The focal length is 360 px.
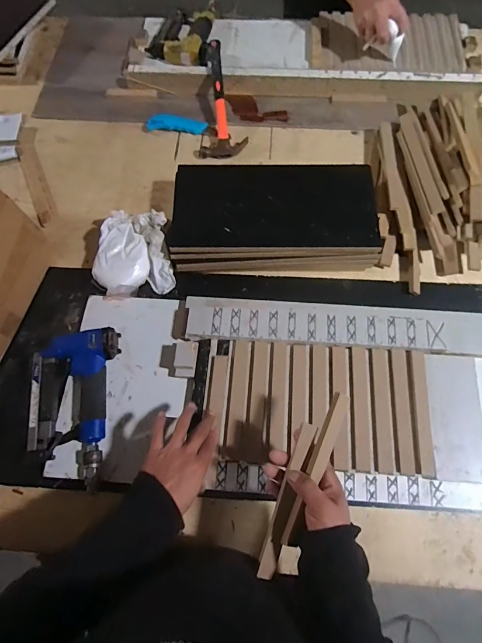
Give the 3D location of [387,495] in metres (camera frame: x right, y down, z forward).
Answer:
(0.212, 0.251, 0.510)

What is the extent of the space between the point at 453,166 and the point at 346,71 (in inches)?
12.93

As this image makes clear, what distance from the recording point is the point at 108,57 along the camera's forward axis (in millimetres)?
951

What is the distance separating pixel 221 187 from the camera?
64.8cm

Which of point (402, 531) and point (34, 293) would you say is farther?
point (34, 293)

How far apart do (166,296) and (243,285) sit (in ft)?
0.457

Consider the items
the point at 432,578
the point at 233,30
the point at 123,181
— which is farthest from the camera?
the point at 233,30

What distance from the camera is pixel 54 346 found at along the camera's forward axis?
0.575 metres

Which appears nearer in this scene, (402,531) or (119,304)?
(402,531)

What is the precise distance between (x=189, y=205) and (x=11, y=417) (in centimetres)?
45.8

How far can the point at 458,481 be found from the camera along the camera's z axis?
50.6 centimetres

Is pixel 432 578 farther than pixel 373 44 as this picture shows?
No

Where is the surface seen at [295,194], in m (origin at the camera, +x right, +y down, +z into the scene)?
(0.099, -0.225, 0.644)

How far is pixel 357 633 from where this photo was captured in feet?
1.096

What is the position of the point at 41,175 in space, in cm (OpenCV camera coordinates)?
(-42.1, -30.9, 78.1)

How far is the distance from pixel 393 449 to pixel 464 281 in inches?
13.67

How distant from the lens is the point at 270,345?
579mm

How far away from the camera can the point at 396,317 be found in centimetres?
57.3

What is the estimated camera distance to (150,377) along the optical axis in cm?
58.5

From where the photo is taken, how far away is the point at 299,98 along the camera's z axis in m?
0.817

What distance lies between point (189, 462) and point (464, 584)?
1.376 feet

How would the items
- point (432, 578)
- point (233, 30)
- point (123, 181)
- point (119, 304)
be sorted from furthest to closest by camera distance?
point (233, 30)
point (123, 181)
point (119, 304)
point (432, 578)

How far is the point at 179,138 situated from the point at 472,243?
2.078ft
